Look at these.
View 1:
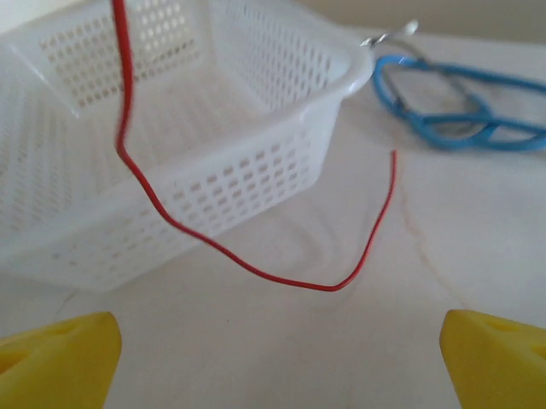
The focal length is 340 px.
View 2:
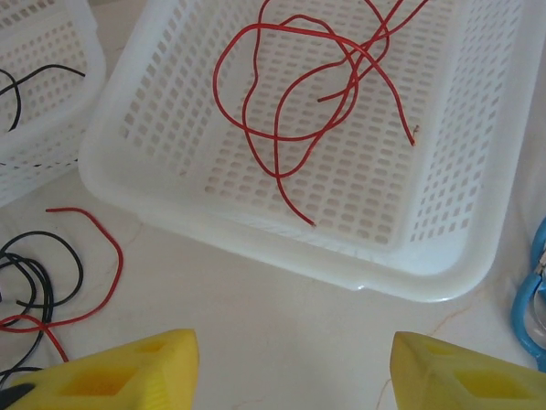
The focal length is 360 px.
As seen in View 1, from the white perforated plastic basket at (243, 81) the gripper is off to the right.
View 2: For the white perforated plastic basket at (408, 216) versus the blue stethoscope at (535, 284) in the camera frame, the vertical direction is up.
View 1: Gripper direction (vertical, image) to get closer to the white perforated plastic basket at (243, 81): up.
